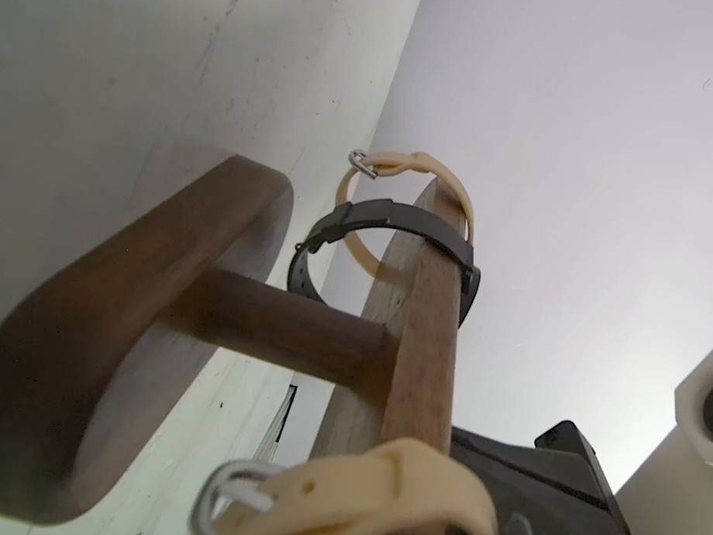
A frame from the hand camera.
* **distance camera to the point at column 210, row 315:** 16 centimeters
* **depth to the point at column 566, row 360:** 71 centimeters
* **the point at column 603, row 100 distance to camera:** 63 centimeters
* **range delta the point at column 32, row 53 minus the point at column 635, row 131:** -53 centimeters
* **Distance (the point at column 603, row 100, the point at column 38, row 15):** 67 centimeters
